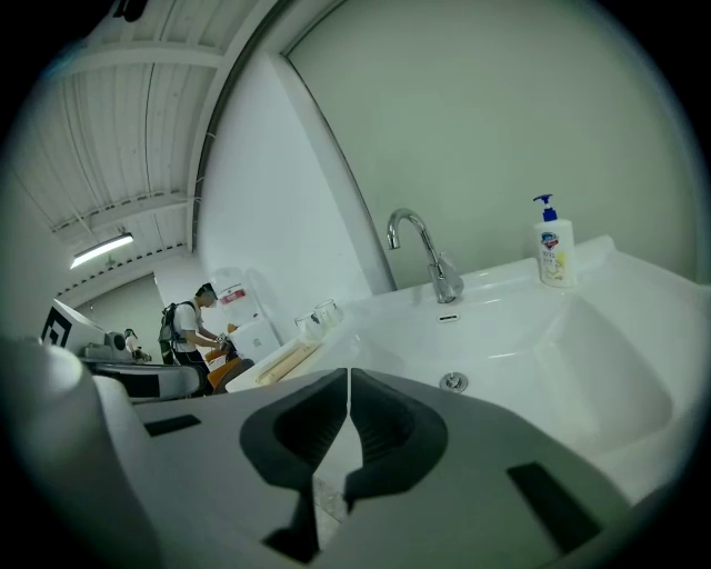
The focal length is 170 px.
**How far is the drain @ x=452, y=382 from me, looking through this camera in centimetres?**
32.2

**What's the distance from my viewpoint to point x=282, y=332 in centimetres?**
120.3

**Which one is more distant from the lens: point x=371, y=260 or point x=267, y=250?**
point x=267, y=250

